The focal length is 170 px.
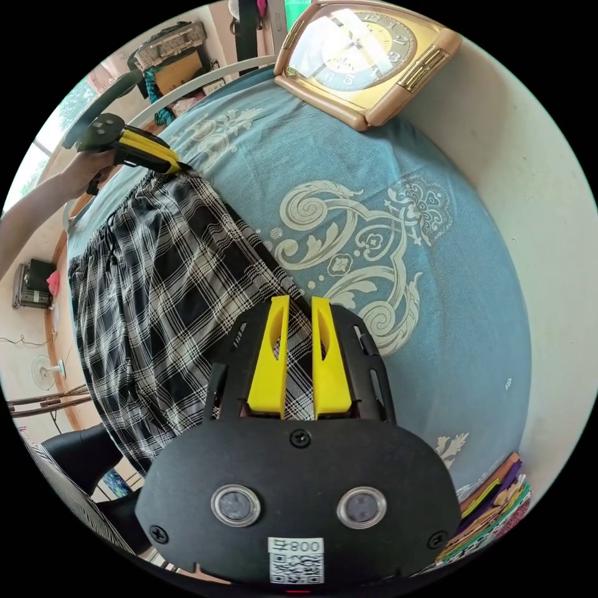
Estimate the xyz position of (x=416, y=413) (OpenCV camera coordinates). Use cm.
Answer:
(15.0, 14.1, 17.1)

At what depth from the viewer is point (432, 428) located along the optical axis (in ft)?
0.55

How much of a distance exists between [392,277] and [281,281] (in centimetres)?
12.4

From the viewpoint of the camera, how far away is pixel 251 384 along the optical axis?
0.215 ft

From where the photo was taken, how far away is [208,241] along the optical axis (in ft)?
0.59

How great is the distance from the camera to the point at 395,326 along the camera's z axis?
7.02 inches

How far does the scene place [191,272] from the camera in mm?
181

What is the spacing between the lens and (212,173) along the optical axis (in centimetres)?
19.6

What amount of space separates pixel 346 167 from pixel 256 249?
0.554 ft

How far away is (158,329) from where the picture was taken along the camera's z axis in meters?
0.18

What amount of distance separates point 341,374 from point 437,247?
0.728 ft

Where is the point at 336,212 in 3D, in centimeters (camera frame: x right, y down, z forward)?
(4.2, -10.9, 18.7)

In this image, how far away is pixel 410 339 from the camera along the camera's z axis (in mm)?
177

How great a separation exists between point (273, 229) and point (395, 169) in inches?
8.03

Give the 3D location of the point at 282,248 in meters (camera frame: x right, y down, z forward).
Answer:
(-0.021, -0.063, 0.187)

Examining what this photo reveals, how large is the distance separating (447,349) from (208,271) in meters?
0.31

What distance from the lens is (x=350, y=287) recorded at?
7.18 inches
